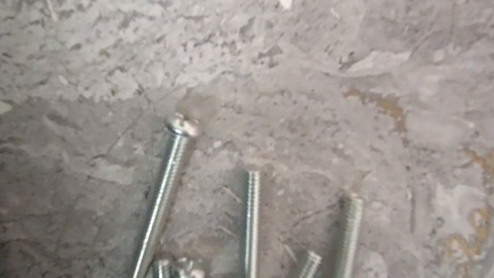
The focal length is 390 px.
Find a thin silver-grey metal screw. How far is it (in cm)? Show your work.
Position in the image: (182, 128)
Endpoints: (150, 263), (185, 117)
Size in pixels = √((185 − 150)² + (263 − 117)²) = 150 px
True size ≈ 3.9 cm
Distance = focal length × true size ÷ size in pixels = 390 × 3.9 ÷ 150 = 10.1 cm
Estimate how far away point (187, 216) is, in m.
0.10
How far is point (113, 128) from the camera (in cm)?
10.0
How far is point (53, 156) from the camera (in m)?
0.10
